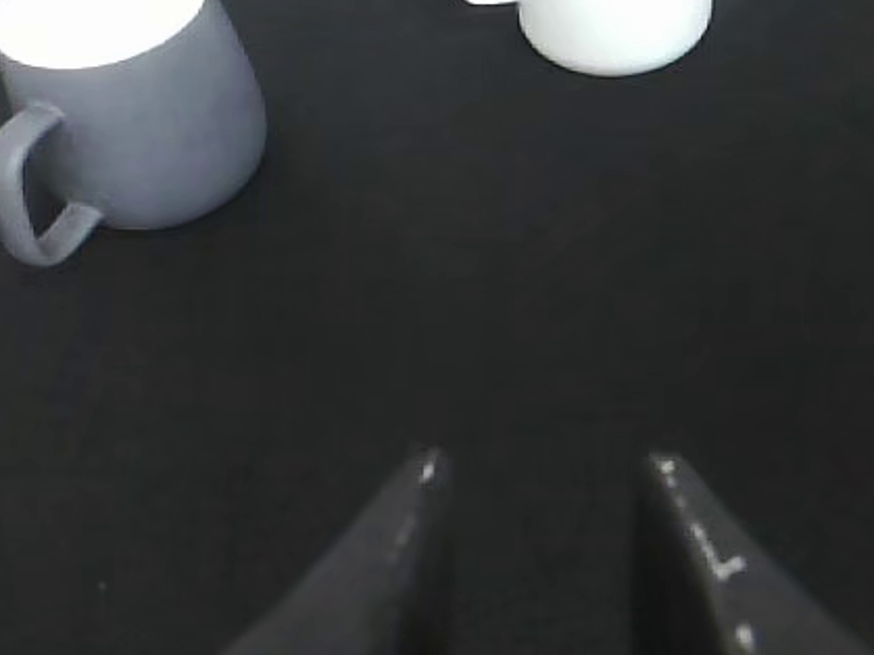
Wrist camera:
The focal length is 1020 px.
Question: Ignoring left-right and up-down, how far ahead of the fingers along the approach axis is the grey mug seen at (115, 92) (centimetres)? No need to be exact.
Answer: 25 cm

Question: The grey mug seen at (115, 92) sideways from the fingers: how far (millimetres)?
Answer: Left: 141 mm

